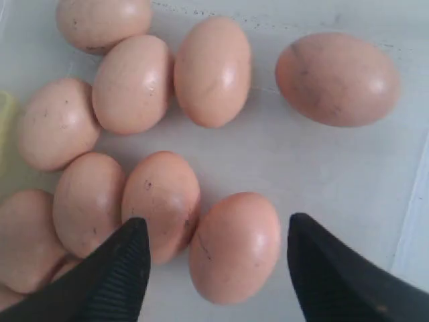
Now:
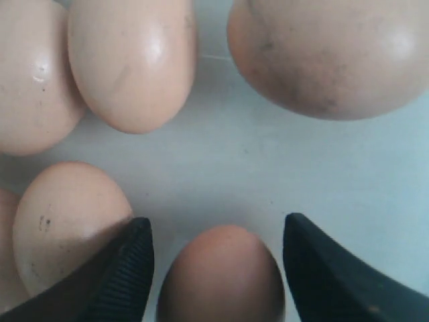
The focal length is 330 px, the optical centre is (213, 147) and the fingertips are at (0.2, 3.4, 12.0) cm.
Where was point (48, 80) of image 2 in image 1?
[155, 89]
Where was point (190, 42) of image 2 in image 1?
[249, 73]
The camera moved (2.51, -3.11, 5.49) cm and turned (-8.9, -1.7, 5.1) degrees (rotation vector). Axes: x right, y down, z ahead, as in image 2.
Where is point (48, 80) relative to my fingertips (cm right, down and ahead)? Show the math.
Same point in image 1: (155, 89)
Lens distortion: small
Without the rotation = (155, 89) rotated by (8.9, 1.7, -5.1) degrees = (156, 40)
Disparity in x = 156 - 48 = 108 px
Pixels from centre = 156 - 213 = -57 px
Depth = (focal length * move right - pixels from centre * move ahead) / disparity = (330 * 2.51 - (-57) * 5.49) / 108 = (828.3 - (-312.93)) / 108 = 1141.23 / 108 = 10.6 cm
Right of the camera = (x - centre x) * depth / focal length = (48 - 213) * 10.6 / 330 = -5.3 cm
Down from the camera = (y - centre y) * depth / focal length = (80 - 147) * 10.6 / 330 = -2.2 cm
Offset = (right, down, depth) - fingertips = (-5.3, -2.2, 10.6) - (0.2, 3.4, 12.0) = (-5.5, -5.6, -1.4) cm
Between the fingers? no
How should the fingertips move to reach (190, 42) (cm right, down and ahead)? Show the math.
Same point in image 1: (249, 73)
Lens distortion: small
Without the rotation = (249, 73) rotated by (8.9, 1.7, -5.1) degrees = (252, 13)
Disparity in x = 252 - 190 = 62 px
Pixels from centre = 252 - 213 = 39 px
Depth = (focal length * move right - pixels from centre * move ahead) / disparity = (330 * 2.51 - 39 * 5.49) / 62 = (828.3 - 214.11) / 62 = 614.19 / 62 = 9.9 cm
Right of the camera = (x - centre x) * depth / focal length = (190 - 213) * 9.9 / 330 = -0.7 cm
Down from the camera = (y - centre y) * depth / focal length = (42 - 147) * 9.9 / 330 = -3.1 cm
Offset = (right, down, depth) - fingertips = (-0.7, -3.1, 9.9) - (0.2, 3.4, 12.0) = (-0.9, -6.5, -2.1) cm
Between the fingers? no
